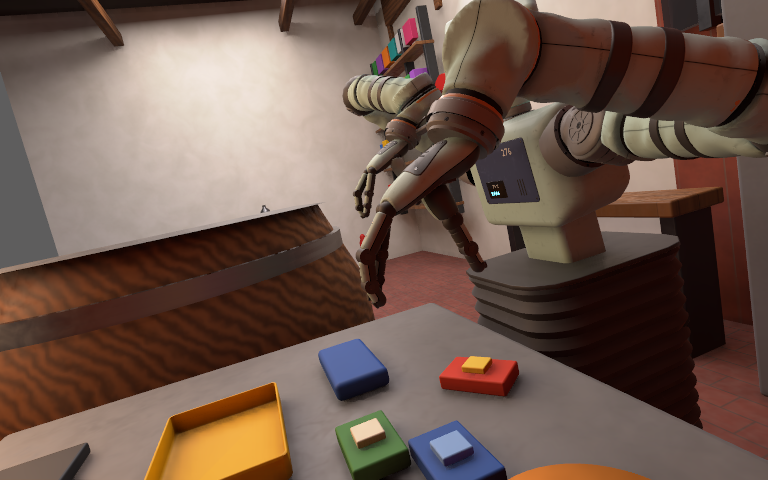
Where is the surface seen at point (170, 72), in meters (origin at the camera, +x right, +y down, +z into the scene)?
(-2.804, -2.200, 5.398)

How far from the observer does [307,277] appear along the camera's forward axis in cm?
118.1

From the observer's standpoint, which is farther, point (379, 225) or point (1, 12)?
point (1, 12)

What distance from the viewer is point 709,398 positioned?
1704 mm

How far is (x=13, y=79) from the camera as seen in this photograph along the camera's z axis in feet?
16.04

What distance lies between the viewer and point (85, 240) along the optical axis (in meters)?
5.21

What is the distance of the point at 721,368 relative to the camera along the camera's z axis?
74.36 inches

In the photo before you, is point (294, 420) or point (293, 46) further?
point (293, 46)

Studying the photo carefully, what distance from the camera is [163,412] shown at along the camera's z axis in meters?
0.67

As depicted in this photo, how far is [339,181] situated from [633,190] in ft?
13.63

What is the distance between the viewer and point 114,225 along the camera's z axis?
529.7cm

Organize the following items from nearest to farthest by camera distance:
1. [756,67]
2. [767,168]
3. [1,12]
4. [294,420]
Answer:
1. [756,67]
2. [294,420]
3. [767,168]
4. [1,12]

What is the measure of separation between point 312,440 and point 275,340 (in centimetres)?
56.3

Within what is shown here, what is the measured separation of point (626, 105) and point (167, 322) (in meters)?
0.96

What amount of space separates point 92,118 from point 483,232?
5038 mm

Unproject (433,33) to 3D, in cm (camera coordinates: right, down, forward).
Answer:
(57.4, -239.6, 476.9)

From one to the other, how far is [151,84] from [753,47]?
6296 millimetres

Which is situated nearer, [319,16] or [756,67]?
[756,67]

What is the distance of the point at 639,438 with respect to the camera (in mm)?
388

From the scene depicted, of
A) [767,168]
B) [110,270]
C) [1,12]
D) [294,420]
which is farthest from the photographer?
[1,12]

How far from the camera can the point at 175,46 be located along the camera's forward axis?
212.55 inches

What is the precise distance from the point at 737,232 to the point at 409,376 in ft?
7.90

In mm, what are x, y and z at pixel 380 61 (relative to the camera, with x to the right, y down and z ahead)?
(-49, -2507, 5772)
